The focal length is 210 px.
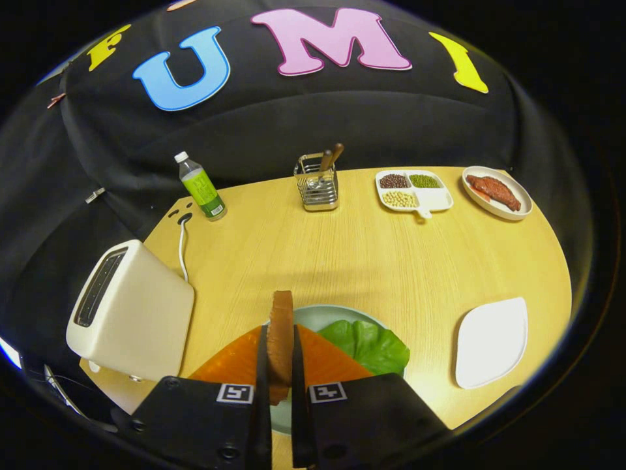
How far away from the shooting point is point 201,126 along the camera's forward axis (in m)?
0.496

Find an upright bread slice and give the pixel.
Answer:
[282,327]

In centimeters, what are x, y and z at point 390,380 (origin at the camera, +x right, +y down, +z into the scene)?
(3.6, 6.9, 6.6)

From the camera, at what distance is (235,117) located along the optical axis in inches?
19.02

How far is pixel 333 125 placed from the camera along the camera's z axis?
50.2 cm

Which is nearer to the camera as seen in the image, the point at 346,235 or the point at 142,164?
the point at 346,235

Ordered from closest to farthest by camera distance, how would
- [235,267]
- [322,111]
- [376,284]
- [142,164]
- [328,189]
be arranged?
[376,284] < [235,267] < [328,189] < [322,111] < [142,164]

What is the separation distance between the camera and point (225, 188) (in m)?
0.661

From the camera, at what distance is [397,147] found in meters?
0.535

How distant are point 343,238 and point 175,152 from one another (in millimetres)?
624

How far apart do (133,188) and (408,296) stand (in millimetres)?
991

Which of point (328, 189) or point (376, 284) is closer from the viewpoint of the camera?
point (376, 284)

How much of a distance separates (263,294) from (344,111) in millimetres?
528

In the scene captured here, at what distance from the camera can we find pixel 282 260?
0.361m

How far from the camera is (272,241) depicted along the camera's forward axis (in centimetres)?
40.2

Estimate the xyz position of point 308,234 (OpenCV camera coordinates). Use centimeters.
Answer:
(-0.8, -0.2, 40.1)

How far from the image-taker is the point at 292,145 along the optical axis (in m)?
0.554

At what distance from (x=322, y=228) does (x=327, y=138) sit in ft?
1.038
